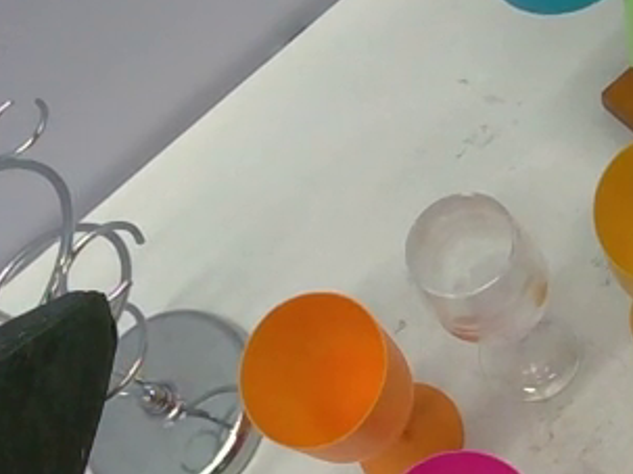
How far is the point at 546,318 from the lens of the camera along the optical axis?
0.60 metres

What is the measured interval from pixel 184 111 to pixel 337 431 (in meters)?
0.39

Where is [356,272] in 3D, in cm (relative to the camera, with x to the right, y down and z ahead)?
(3.1, 2.6, 67.6)

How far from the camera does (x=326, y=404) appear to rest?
0.51 metres

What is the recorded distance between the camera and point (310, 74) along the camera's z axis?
77.7 centimetres

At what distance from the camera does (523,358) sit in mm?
596

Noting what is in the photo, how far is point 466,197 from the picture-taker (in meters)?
0.46

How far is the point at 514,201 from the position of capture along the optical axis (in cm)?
64.8

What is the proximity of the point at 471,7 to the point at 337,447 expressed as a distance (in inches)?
16.72

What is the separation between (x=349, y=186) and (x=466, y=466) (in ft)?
1.08

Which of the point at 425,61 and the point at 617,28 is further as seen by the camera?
the point at 425,61

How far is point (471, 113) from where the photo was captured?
696 millimetres

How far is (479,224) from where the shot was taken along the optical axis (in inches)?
17.72

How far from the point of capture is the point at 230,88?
0.81 meters

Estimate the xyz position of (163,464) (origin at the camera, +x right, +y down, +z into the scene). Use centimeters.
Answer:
(-10.5, 15.9, 65.2)

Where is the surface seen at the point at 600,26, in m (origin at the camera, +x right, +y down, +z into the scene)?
(0.222, -0.165, 0.682)

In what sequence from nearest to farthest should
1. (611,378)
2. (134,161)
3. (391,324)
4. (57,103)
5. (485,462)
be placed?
(485,462) < (611,378) < (391,324) < (57,103) < (134,161)

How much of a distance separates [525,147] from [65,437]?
57.2 centimetres

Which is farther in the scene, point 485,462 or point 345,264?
point 345,264

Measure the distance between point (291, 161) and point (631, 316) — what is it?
306 mm

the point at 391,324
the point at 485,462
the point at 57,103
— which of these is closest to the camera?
the point at 485,462

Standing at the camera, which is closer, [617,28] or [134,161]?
[617,28]

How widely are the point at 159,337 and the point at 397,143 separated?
23.6 cm
